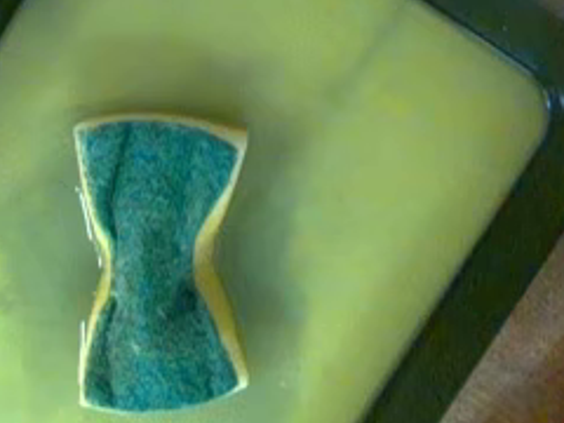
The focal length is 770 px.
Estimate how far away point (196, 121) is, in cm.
25.7
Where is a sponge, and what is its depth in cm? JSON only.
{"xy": [160, 163], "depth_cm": 23.0}
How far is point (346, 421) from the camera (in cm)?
27.1
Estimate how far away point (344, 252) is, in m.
0.265
